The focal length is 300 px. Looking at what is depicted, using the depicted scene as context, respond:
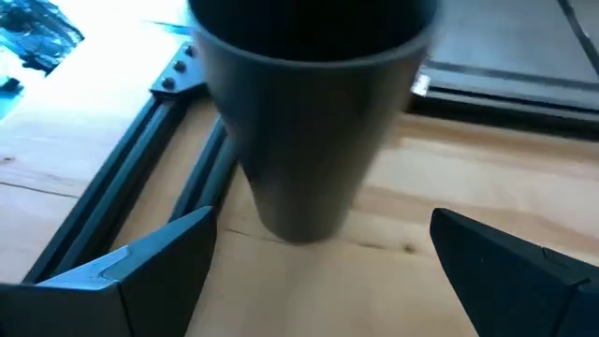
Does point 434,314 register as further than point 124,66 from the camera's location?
No

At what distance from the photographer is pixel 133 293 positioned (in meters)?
0.062

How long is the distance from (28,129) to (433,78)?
1.023 feet

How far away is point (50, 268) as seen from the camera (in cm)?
15.3

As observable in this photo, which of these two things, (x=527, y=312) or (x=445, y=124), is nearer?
(x=527, y=312)

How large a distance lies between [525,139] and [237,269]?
0.229 m

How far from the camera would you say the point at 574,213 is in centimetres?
19.3

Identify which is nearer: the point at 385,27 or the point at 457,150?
the point at 385,27

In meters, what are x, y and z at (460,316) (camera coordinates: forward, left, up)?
(0.159, -0.084, -0.077)

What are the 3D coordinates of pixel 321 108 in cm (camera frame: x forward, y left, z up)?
(8.1, -0.5, 1.7)

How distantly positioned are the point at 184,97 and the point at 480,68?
0.255m

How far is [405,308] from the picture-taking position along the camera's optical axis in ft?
0.528

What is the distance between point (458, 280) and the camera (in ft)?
0.302

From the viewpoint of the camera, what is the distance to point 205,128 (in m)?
0.223

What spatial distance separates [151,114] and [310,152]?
165 mm

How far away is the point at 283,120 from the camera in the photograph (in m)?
0.086

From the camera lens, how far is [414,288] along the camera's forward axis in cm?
16.7
